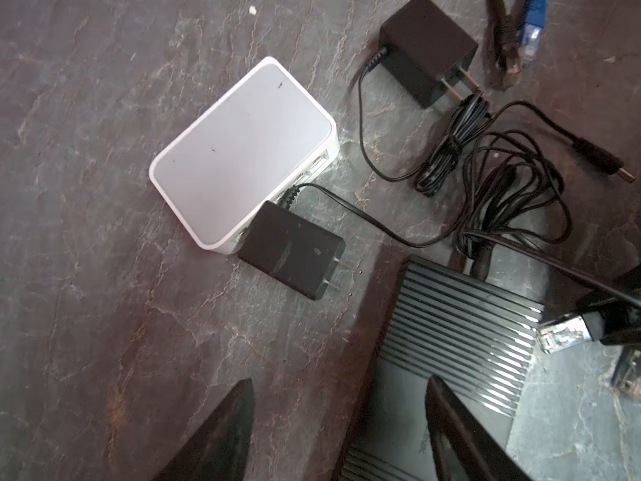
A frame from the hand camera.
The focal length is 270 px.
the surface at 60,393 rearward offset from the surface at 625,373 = 2.1 in
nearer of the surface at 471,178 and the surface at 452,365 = the surface at 452,365
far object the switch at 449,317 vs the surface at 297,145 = the surface at 297,145
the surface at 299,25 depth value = 7.9 in
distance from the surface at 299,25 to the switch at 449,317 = 8.3 in
